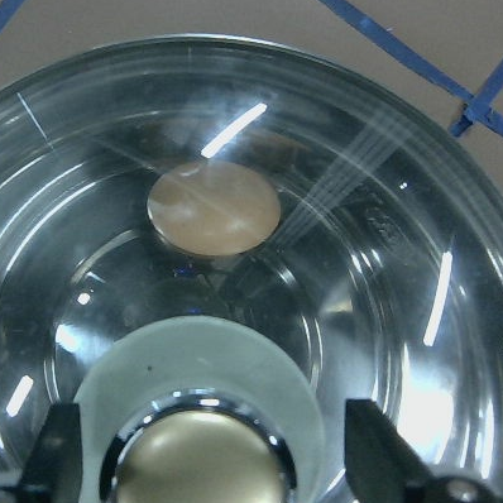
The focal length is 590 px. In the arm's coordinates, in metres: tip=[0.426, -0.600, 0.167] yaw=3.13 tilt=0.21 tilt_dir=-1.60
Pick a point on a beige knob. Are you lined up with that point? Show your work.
Beige knob: at (199, 464)
Going straight down, the gripper lands at: (210, 426)
Gap right in the picture ≈ -0.005 m
Gap up in the picture ≈ -0.002 m
Picture right, in the arm's axes = (cos(yaw), sin(yaw)) = (cos(3.13), sin(3.13)) = (-1.000, 0.012)
Picture up, in the arm's axes = (-sin(yaw), cos(yaw)) = (-0.012, -1.000)
Move = gap right * picture right + gap up * picture up = -0.005 * (-1.000, 0.012) + (-0.002) * (-0.012, -1.000) = (0.005, 0.002) m
New position = tip + move = (0.426, -0.600) + (0.005, 0.002) = (0.431, -0.598) m
Distance to move = sqrt(0.005^2 + 0.002^2) = 0.005 m
Lined up (within 0.02 m)? 0.005 < 0.02, so yes
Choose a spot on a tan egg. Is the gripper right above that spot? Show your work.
Tan egg: at (212, 207)
Going straight down, the gripper lands at: (210, 426)
Gap right in the picture ≈ 0.008 m
Gap up in the picture ≈ 0.069 m
Picture right, in the arm's axes = (cos(yaw), sin(yaw)) = (cos(3.13), sin(3.13)) = (-1.000, 0.012)
Picture up, in the arm's axes = (-sin(yaw), cos(yaw)) = (-0.012, -1.000)
Move = gap right * picture right + gap up * picture up = 0.008 * (-1.000, 0.012) + 0.069 * (-0.012, -1.000) = (-0.009, -0.069) m
New position = tip + move = (0.426, -0.600) + (-0.009, -0.069) = (0.417, -0.669) m
Distance to move = sqrt((-0.009)^2 + (-0.069)^2) = 0.070 m
Lined up (within 0.02 m)? 0.070 >= 0.02, so no
